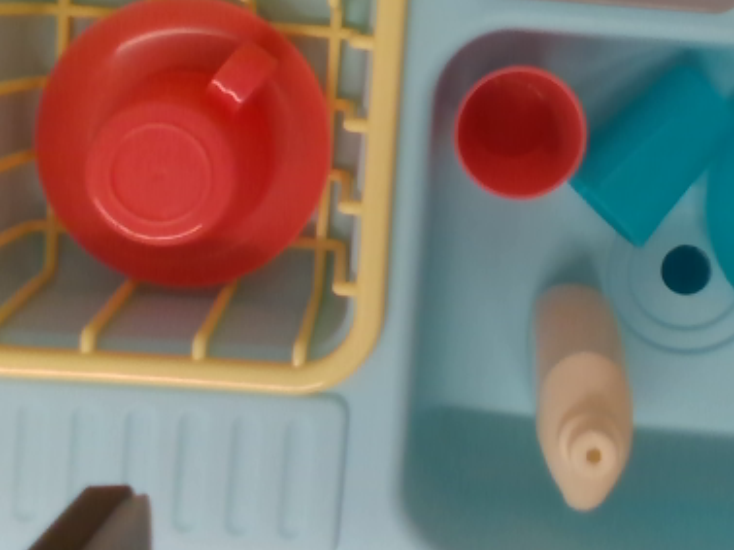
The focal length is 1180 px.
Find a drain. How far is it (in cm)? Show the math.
Location: (684, 271)
Edges: (668, 288), (702, 253)
Size in pixels = √((702 - 668)² + (288 - 253)²) = 49 px
Physical size ≈ 1.8 cm
Distance from the camera = focal length · physical size / size in pixels = 1180 · 1.8 / 49 = 43.3 cm
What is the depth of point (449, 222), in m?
0.422
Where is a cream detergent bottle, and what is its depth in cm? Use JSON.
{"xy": [581, 393], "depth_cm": 34.3}
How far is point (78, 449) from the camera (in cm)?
36.5
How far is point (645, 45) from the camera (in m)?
0.415
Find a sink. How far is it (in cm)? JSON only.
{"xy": [463, 442], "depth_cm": 42.5}
